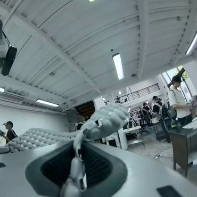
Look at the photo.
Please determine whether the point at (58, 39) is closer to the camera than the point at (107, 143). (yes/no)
Yes
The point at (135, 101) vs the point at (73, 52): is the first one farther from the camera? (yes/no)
Yes
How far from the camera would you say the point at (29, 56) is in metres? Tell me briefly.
Roughly 2.01 m.
